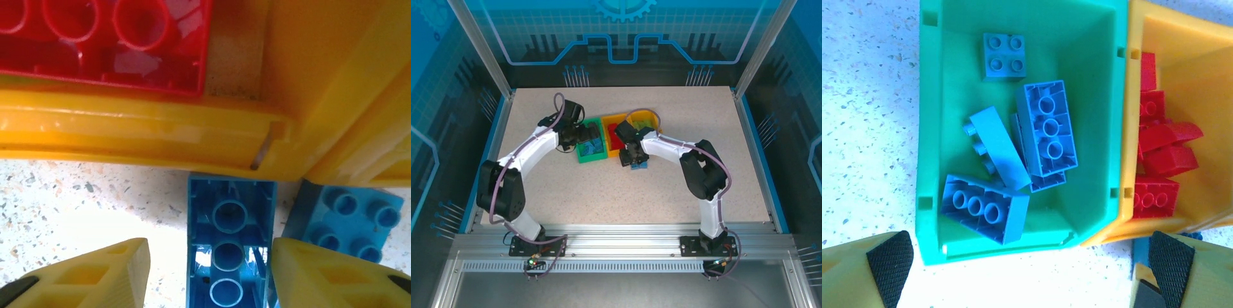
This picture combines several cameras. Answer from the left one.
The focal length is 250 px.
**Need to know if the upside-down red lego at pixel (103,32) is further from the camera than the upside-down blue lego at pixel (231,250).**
No

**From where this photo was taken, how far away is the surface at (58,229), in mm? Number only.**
118

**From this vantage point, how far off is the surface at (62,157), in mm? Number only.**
79

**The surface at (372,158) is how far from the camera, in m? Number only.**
0.065

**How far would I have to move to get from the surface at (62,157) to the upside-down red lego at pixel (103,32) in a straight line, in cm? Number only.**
4.0

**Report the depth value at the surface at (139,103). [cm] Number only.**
6.3

